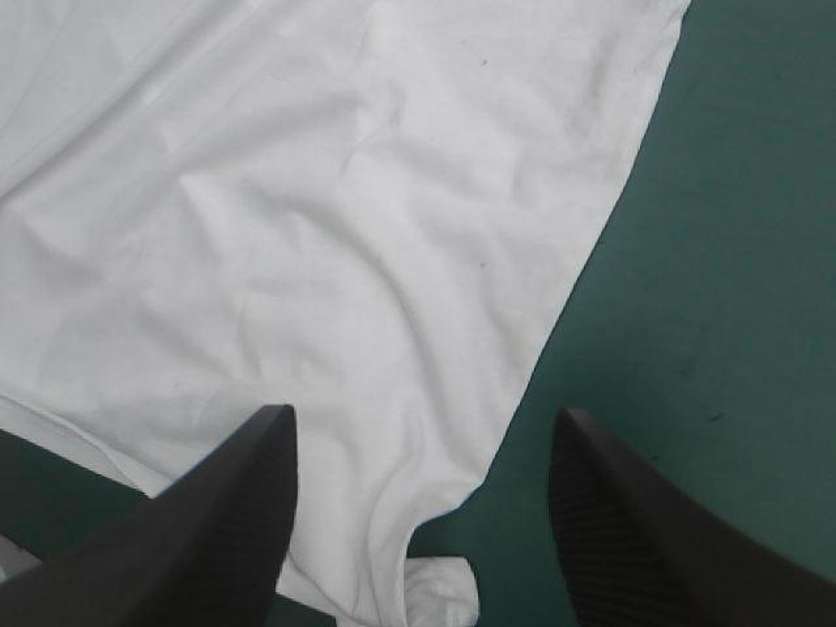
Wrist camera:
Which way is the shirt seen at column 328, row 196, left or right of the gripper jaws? Left, as far as I can tell.
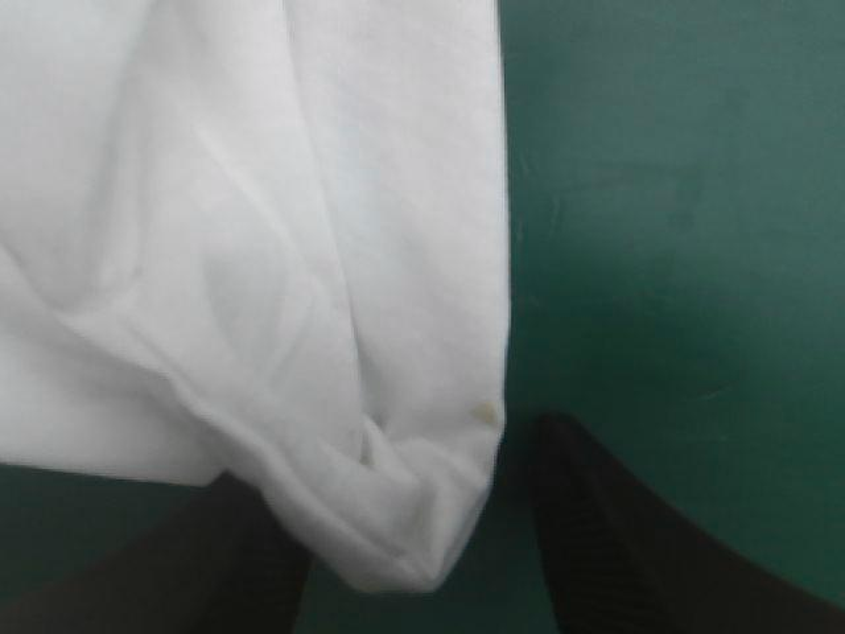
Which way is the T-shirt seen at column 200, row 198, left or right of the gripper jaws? Left, as far as I can tell.
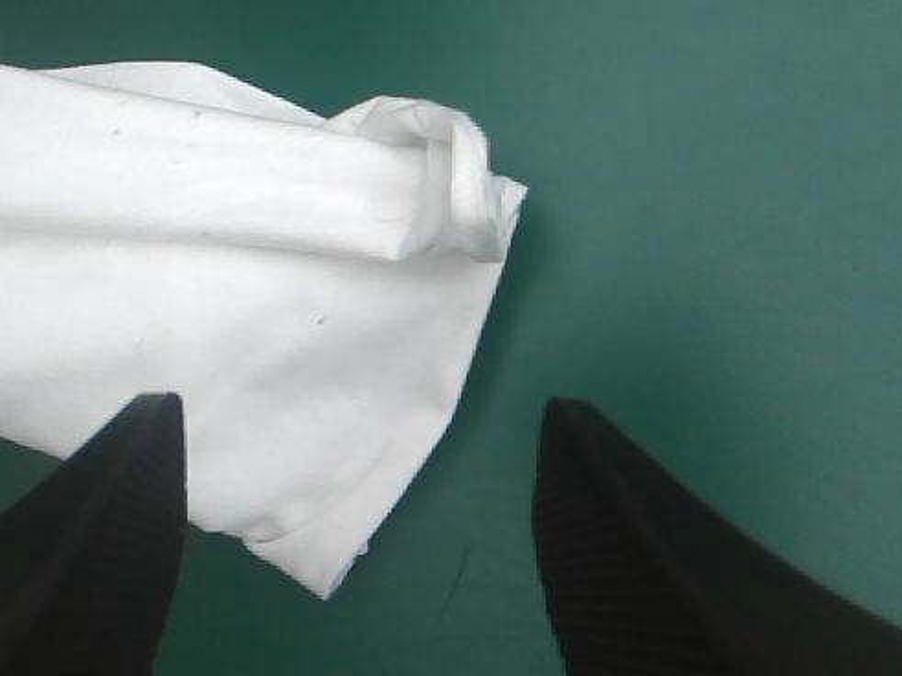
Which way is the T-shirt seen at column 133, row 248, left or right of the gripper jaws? Left, as far as I can tell.
